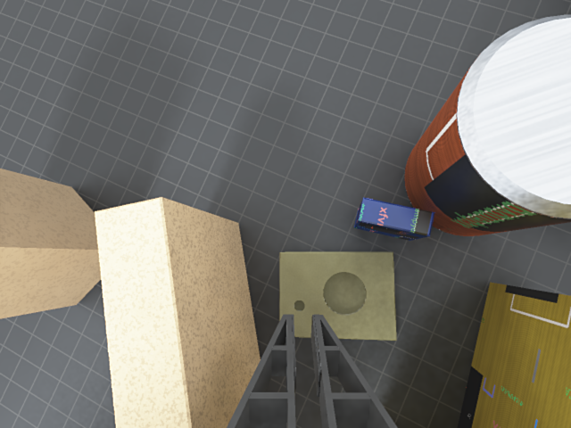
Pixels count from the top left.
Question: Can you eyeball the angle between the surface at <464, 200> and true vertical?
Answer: Approx. 0 deg

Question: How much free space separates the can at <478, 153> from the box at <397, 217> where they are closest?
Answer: Approx. 0.5 centimetres

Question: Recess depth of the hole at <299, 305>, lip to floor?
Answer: Approx. 0.4 centimetres

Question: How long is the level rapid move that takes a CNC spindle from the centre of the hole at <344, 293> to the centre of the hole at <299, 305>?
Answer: Approx. 3.0 centimetres

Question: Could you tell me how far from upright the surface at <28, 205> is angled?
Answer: Approx. 0 deg

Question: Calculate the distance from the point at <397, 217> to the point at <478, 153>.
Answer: Approx. 6.2 centimetres

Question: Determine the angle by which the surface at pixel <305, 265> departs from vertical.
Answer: Approx. 90 deg

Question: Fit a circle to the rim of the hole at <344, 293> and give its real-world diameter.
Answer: Approx. 2.7 centimetres

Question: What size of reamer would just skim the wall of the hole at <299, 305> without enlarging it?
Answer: Approx. 0.7 centimetres

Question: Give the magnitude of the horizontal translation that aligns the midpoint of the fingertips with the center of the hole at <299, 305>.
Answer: Approx. 0.8 centimetres

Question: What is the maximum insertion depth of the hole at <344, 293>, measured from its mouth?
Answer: Approx. 0.5 centimetres

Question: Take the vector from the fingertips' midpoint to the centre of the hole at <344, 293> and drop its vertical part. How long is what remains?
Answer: Approx. 2.2 centimetres

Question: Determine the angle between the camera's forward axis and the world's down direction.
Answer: Approx. 11 deg

